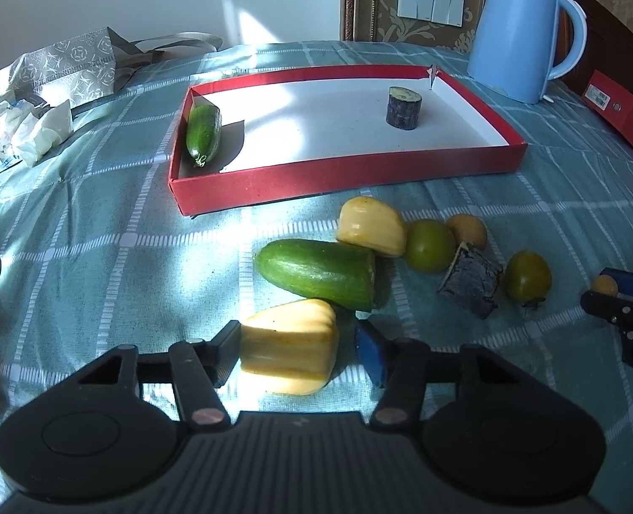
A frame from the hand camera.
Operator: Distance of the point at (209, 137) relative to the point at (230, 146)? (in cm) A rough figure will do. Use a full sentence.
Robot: The actual distance between the point at (230, 146) and the point at (209, 137) is close to 4 centimeters.
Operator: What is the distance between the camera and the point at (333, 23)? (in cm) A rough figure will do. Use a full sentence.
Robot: Along the camera's viewing axis, the point at (333, 23) is 60 centimeters out.
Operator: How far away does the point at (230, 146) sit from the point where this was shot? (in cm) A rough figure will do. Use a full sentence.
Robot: The distance from the camera to the point at (230, 146) is 27 centimeters.
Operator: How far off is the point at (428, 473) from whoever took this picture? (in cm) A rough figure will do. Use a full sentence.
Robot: Relative to the camera, the point at (428, 473) sits at a depth of 4 centimeters.
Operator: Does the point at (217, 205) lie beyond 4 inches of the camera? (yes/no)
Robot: Yes
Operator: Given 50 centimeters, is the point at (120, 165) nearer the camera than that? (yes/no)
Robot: Yes
